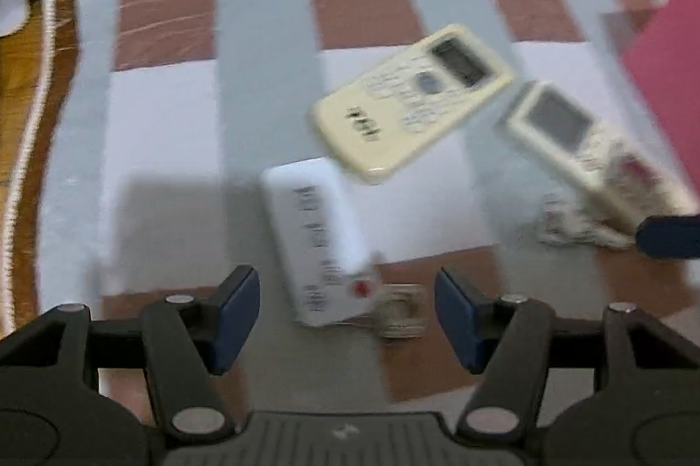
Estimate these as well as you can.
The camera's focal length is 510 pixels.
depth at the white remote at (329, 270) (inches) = 9.1
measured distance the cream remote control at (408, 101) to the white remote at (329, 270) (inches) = 4.0
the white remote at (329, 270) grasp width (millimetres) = 41
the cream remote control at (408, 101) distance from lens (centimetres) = 27.1
